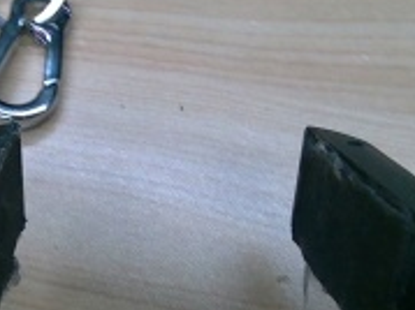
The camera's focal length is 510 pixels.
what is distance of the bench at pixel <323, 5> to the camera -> 6.5 in.
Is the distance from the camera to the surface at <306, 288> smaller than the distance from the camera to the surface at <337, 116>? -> Yes.
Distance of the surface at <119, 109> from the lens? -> 5.5 in.
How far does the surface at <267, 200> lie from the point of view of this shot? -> 5.2 in.
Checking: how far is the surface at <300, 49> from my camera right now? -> 6.1 in.
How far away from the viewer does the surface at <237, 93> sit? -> 5.7 in.
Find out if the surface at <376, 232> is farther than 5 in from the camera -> No.
